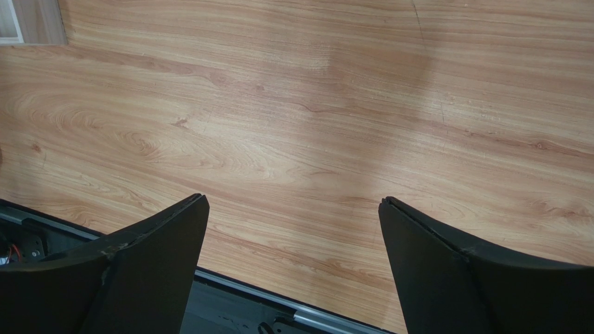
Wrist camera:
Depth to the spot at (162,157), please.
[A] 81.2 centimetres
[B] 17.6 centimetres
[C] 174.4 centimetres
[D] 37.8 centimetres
[D] 37.8 centimetres
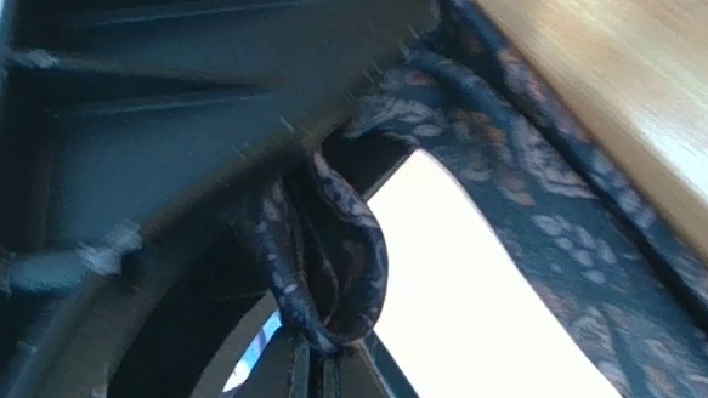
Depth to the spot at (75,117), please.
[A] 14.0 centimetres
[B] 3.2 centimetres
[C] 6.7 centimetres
[A] 14.0 centimetres
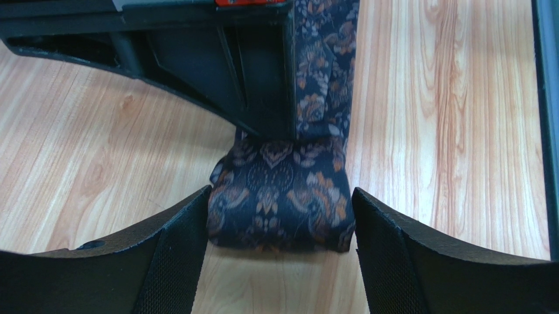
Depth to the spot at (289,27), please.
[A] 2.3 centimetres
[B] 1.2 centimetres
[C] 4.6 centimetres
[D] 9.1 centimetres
[D] 9.1 centimetres
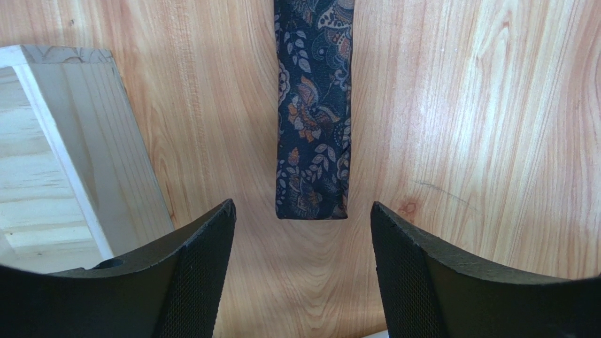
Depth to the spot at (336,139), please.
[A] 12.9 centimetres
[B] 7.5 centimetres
[A] 12.9 centimetres
